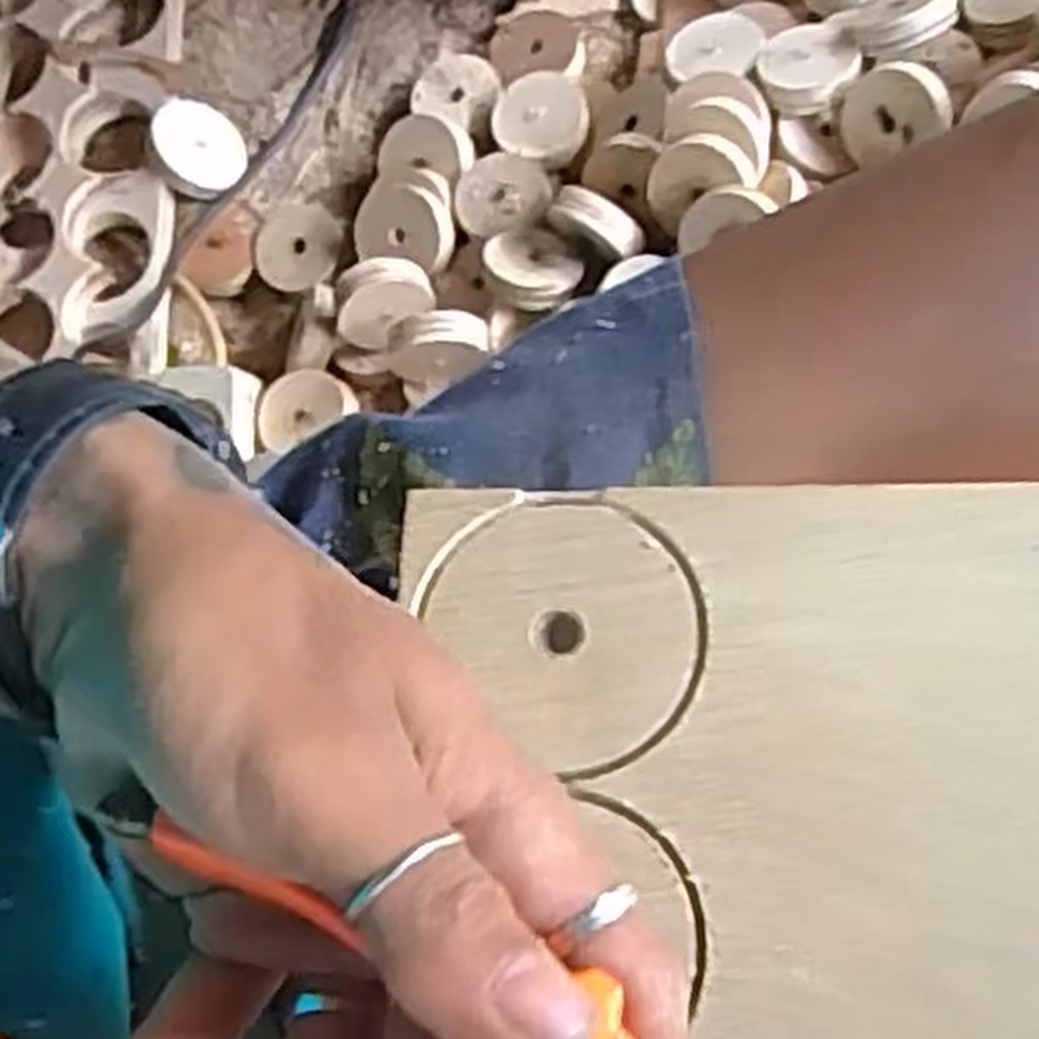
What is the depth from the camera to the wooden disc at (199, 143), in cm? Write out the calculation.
Edge pixels: (198, 100), (198, 200)
True size across the line of sight ~ 7.0 cm
Size in pixels = 200 - 100 = 100 px
Focal length ~ 1210 px
Depth = focal length * true size / size in pixels = 1210 * 7.0 / 100 = 84.7 cm
